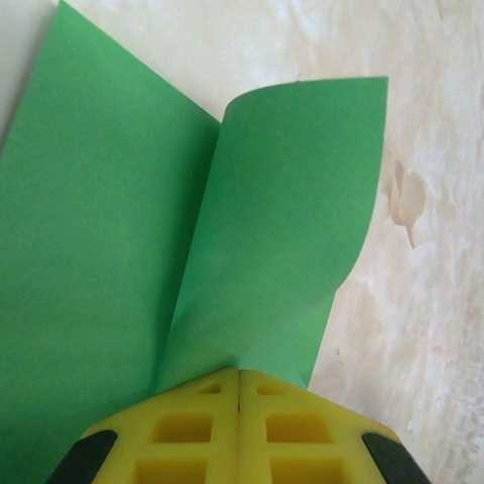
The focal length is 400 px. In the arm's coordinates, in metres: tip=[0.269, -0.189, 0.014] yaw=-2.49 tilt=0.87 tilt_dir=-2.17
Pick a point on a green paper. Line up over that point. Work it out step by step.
Green paper: pixel (64, 313)
Where the gripper would land: (226, 384)
Gap right in the picture ≈ -0.038 m
Gap up in the picture ≈ 0.031 m
Picture right, in the arm's axes = (cos(yaw), sin(yaw)) = (cos(-2.49), sin(-2.49)) = (-0.795, -0.606)
Picture up, in the arm's axes = (-sin(yaw), cos(yaw)) = (0.606, -0.795)
Move = gap right * picture right + gap up * picture up = -0.038 * (-0.795, -0.606) + 0.031 * (0.606, -0.795) = (0.049, -0.002) m
Target = tip + move = (0.269, -0.189) + (0.049, -0.002) = (0.318, -0.191) m
Distance to move = sqrt(0.049^2 + (-0.002)^2) = 0.049 m
Lined up already (within 0.02 m)? 0.049 >= 0.02, so no
